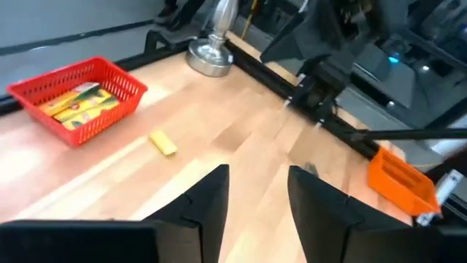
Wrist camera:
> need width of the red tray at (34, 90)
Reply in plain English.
The physical width of the red tray at (34, 90) comes out to 15.2 cm.
